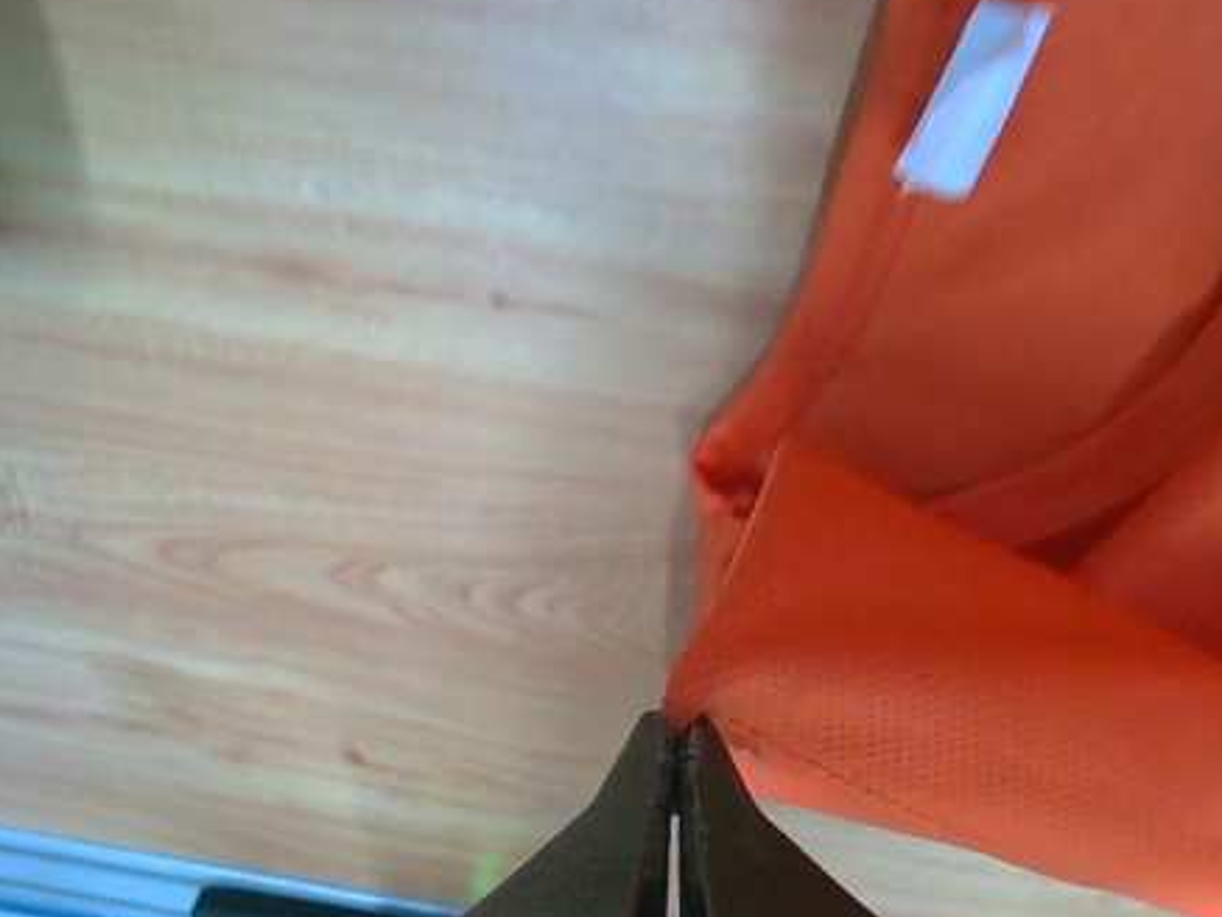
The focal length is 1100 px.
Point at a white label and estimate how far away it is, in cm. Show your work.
Position in the image: (974, 93)
Edges: (940, 81), (1007, 115)
Size in the image = √((1007 - 940)² + (115 - 81)²) = 75 px
Physical size ≈ 1.0 cm
Depth = focal length · physical size / size in the image = 1100 · 1.0 / 75 = 14.7 cm
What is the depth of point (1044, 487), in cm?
20.3
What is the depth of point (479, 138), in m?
0.17
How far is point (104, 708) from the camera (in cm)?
31.4
